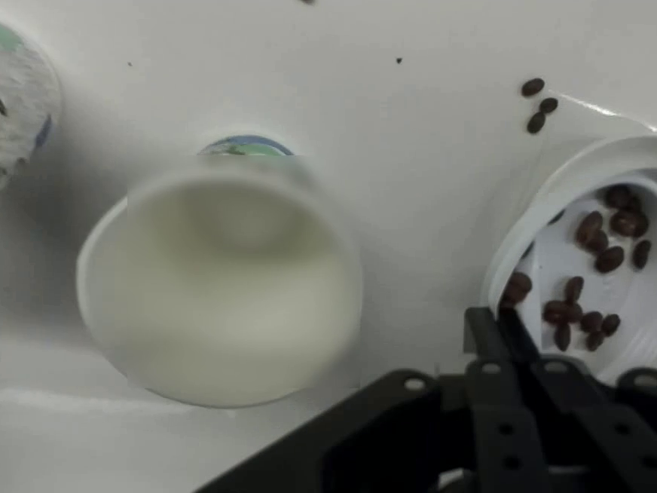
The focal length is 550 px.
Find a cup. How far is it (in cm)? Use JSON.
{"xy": [219, 266], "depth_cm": 26.6}
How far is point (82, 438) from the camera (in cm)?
32.8
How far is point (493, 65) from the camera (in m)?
0.273
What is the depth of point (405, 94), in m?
0.273
